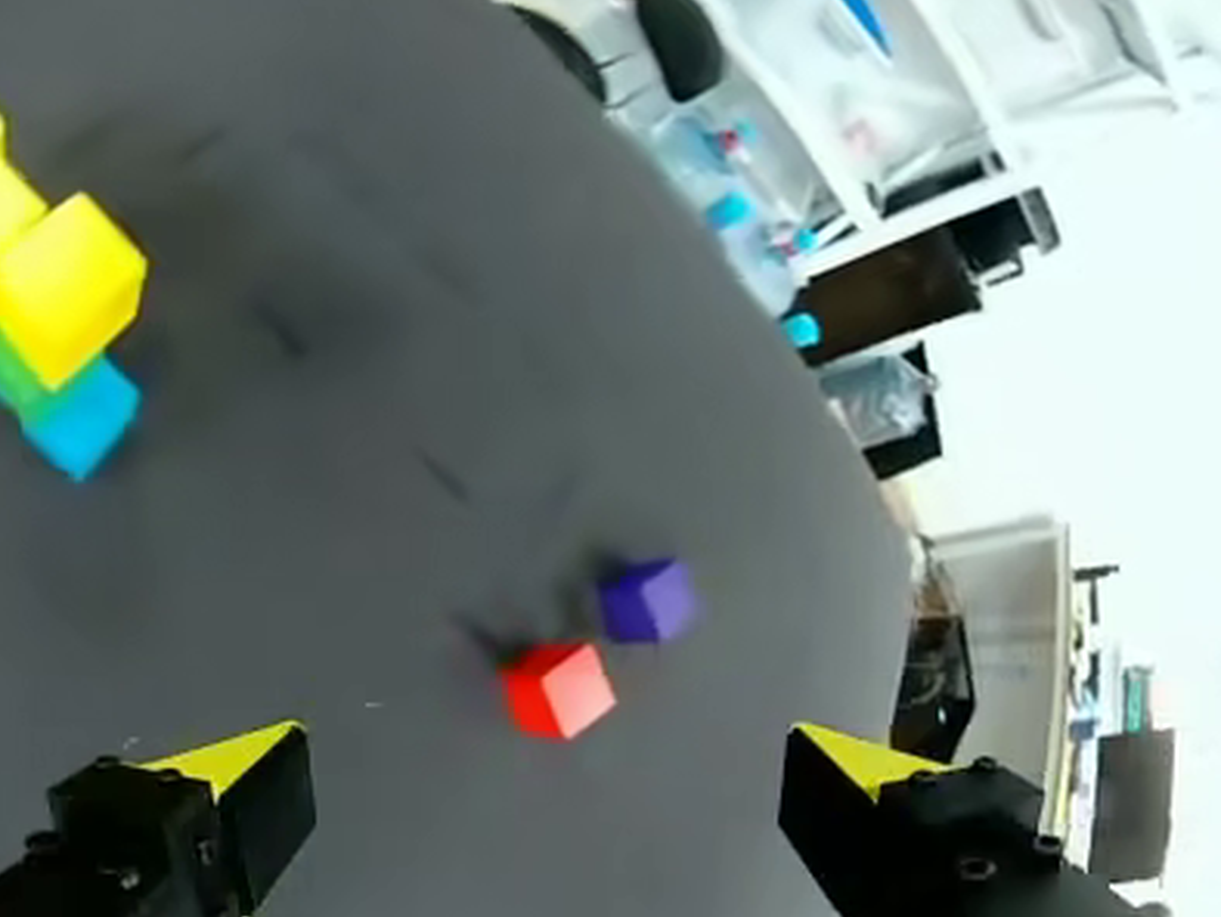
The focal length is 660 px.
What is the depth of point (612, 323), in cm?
35.9
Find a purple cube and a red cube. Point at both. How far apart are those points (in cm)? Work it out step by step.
Purple cube: at (652, 596), depth ≈ 29.8 cm
Red cube: at (562, 695), depth ≈ 25.2 cm
Difference in the image plane ≈ 5.3 cm
Depth difference = 29.8 − 25.2 = 4.6 cm
Straight-line distance = √(difference in the image plane² + depth difference²) = √(5.3² + 4.6²) = 7.0 cm
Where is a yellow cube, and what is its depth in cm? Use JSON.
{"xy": [72, 277], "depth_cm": 10.9}
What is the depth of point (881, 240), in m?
1.342
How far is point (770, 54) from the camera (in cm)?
111.6
